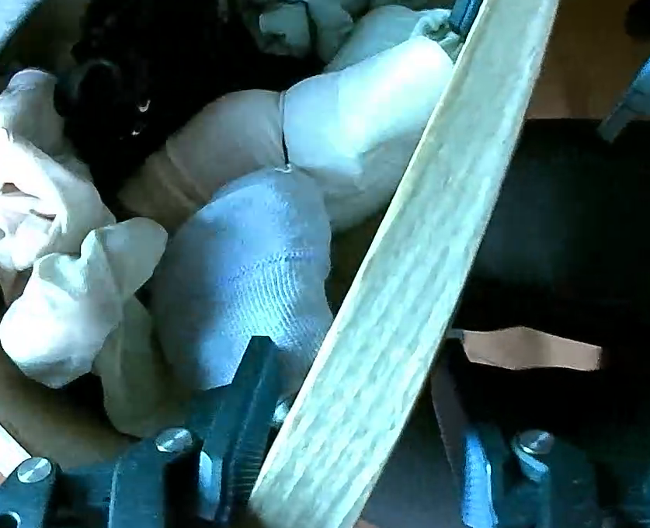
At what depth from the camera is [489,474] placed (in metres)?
0.072

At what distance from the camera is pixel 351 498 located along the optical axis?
0.248 feet

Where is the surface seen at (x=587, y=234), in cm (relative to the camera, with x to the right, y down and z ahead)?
(14.2, -1.3, 23.2)

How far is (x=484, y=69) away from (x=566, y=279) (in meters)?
0.187

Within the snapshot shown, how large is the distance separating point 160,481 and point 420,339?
51 millimetres

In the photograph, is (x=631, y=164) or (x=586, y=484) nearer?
(x=586, y=484)

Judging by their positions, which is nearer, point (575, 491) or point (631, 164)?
point (575, 491)

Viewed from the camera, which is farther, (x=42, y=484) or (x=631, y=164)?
(x=631, y=164)

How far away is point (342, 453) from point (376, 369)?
1.6cm

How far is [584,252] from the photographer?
234mm

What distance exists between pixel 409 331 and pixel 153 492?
5.1cm

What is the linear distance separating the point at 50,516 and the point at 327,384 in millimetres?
55

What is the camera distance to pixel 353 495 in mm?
76

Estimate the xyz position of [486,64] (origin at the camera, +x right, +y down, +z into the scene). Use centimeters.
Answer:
(3.4, -4.2, 9.2)

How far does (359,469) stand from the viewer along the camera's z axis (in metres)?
0.077

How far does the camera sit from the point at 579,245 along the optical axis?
0.769ft

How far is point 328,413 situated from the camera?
3.17 inches

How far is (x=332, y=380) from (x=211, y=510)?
0.102 ft

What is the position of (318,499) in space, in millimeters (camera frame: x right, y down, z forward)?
(-2, 41, 76)

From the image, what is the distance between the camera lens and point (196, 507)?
0.232ft

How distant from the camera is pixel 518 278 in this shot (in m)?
0.258
